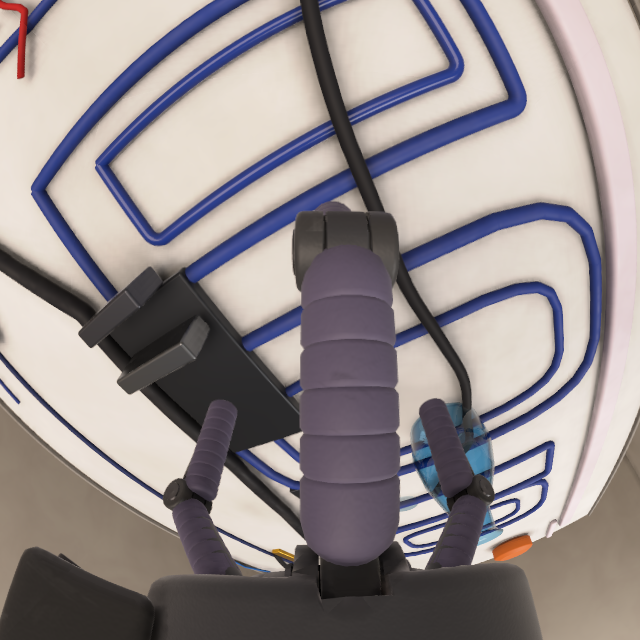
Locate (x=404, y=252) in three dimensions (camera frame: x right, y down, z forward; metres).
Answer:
(0.069, -0.055, 0.250)

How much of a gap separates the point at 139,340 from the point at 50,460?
189.7 centimetres

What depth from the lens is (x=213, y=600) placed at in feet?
0.093

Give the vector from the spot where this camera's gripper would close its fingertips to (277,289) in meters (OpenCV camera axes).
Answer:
(-0.040, -0.043, 0.138)

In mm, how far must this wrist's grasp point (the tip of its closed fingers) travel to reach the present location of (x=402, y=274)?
134

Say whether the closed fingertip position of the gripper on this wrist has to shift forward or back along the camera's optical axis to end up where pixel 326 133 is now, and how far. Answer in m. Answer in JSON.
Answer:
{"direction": "forward", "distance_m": 0.064}

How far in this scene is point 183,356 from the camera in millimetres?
231

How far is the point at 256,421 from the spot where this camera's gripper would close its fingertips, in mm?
241

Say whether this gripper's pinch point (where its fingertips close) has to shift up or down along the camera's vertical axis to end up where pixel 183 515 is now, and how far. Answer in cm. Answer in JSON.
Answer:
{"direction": "down", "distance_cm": 5.1}

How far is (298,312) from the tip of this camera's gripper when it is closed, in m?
0.144

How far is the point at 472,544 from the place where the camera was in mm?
76

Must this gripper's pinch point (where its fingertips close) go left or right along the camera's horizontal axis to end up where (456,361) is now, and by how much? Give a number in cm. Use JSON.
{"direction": "right", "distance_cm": 12.7}

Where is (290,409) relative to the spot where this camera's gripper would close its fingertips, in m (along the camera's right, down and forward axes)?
(-0.035, 0.077, 0.196)

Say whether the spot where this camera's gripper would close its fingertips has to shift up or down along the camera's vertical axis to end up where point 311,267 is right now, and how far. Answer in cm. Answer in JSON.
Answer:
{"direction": "up", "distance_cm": 2.5}

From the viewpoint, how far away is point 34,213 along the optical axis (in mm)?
217

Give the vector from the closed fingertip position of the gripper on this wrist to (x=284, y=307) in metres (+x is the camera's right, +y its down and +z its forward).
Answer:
(-0.035, -0.028, 0.148)

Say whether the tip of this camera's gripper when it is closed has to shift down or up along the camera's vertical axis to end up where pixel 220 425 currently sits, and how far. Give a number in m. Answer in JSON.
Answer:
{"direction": "down", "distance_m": 0.028}

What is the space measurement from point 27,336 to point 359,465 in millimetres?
476

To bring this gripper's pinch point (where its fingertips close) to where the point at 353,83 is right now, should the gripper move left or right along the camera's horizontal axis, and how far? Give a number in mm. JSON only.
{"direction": "right", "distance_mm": 20}

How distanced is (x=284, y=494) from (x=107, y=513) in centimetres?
186.2
